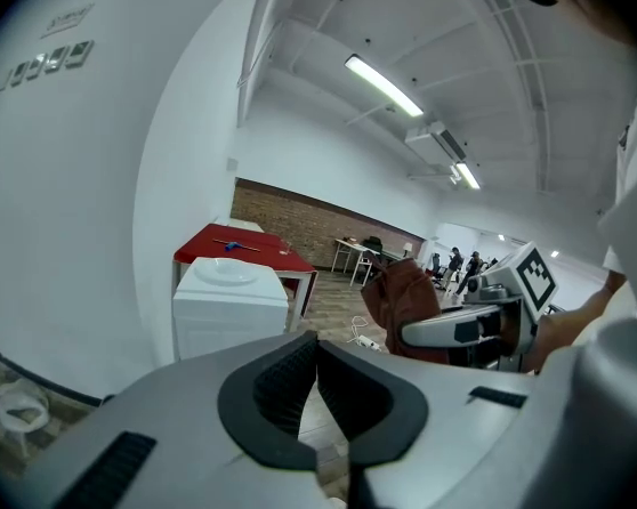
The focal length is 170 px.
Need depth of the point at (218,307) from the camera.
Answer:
0.34 m
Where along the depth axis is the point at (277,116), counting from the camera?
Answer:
2.29 m
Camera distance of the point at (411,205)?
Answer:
4.00 m
